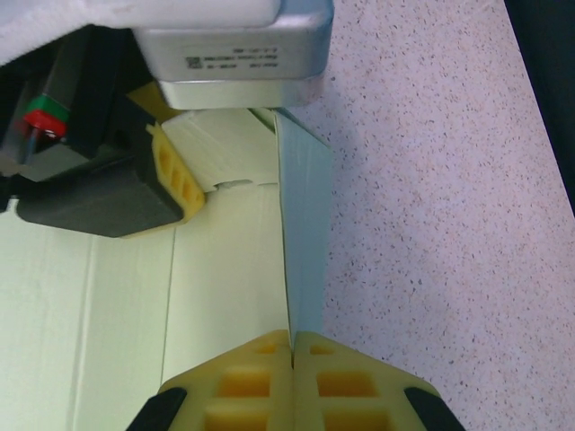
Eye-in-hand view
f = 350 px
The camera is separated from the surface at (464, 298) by 11.7 inches.
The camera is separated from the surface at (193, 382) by 2.6 inches.
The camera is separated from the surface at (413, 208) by 11.1 inches.
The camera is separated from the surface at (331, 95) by 10.2 inches.
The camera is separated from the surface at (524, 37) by 15.4 inches.
